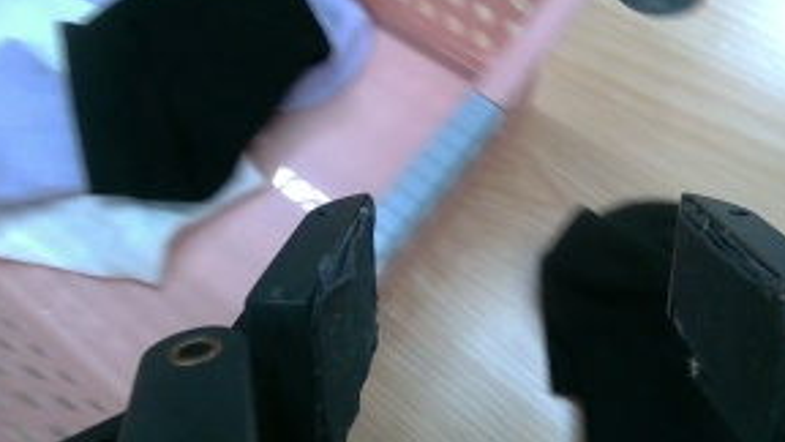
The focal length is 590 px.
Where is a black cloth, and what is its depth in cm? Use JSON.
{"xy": [192, 58], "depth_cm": 24.4}
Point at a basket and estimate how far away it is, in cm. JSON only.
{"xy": [23, 336], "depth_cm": 22.0}
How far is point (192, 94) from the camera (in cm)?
23.9
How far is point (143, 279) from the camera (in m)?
0.228
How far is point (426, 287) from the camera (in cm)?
23.1
